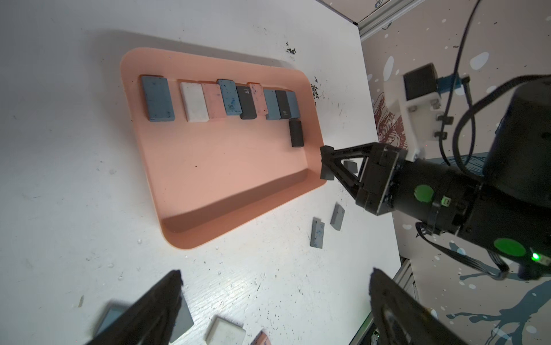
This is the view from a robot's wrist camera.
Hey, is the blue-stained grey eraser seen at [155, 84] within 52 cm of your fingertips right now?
yes

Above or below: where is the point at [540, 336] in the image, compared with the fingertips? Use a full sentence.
In the image, the point at [540, 336] is below the fingertips.

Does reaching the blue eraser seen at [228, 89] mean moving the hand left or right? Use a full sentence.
To center on the blue eraser seen at [228, 89], the arm must translate left.

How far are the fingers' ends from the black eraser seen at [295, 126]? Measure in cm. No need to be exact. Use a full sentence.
The gap from the gripper tips to the black eraser seen at [295, 126] is around 28 cm.

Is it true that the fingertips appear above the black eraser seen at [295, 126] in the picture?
No.

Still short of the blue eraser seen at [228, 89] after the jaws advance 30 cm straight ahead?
no

